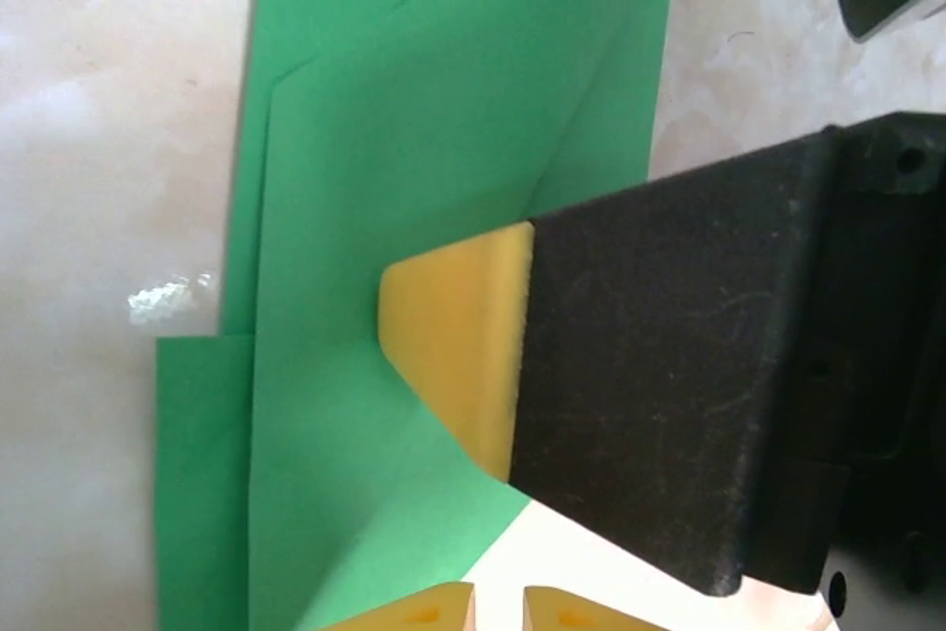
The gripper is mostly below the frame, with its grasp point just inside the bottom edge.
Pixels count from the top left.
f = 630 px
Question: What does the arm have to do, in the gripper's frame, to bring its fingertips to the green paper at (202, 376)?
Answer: Left by 4.6 cm / up by 3.2 cm / forward by 1.6 cm.

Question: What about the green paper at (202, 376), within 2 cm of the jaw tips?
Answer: No.

